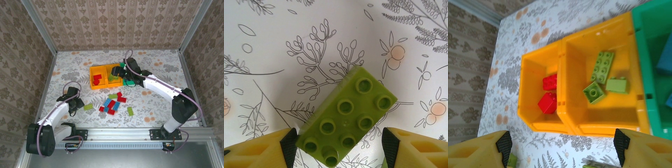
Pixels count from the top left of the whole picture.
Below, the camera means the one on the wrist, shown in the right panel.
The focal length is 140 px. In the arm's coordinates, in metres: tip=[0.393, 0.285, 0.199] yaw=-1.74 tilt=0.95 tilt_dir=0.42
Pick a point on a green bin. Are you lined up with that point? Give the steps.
Green bin: pixel (644, 70)
Spot straight below the gripper: (627, 129)
Offset right in the picture ≈ 0.048 m
Offset up in the picture ≈ 0.069 m
Picture right, in the arm's axes = (cos(yaw), sin(yaw)) = (cos(-1.74), sin(-1.74)) = (-0.168, -0.986)
Picture up, in the arm's axes = (-sin(yaw), cos(yaw)) = (0.986, -0.168)
Move = offset right · picture right + offset up · picture up = 0.048 · (-0.168, -0.986) + 0.069 · (0.986, -0.168) = (0.060, -0.059) m
Goal = tip + move = (0.393, 0.285) + (0.060, -0.059) = (0.453, 0.226) m
Length of the move = √(0.060² + (-0.059)²) = 0.084 m
Lined up (within 0.02 m)? 0.084 ≥ 0.02, so no
